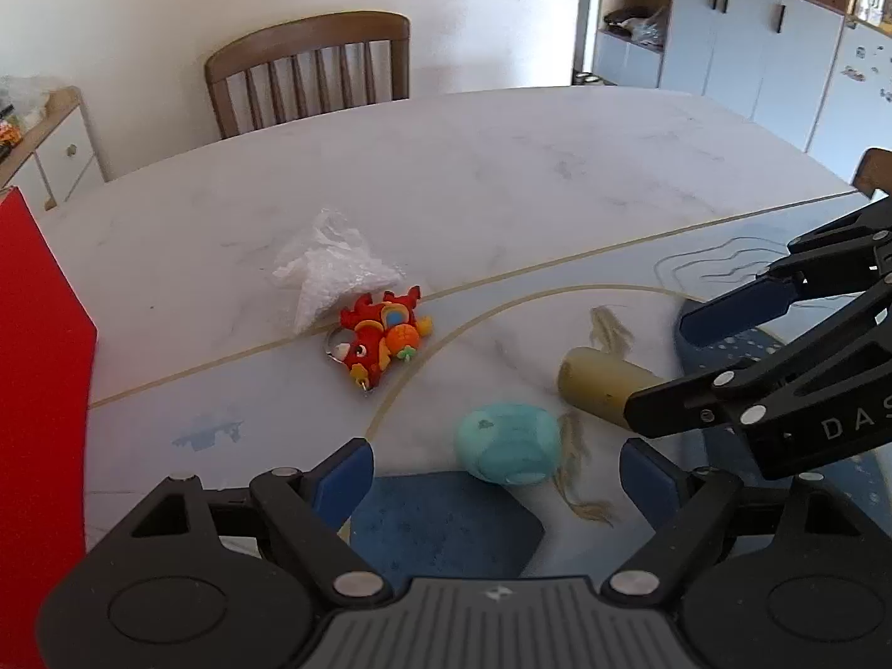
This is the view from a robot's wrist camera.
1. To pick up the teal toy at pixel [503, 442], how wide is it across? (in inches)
~1.5 in
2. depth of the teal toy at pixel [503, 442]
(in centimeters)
~15.9 cm
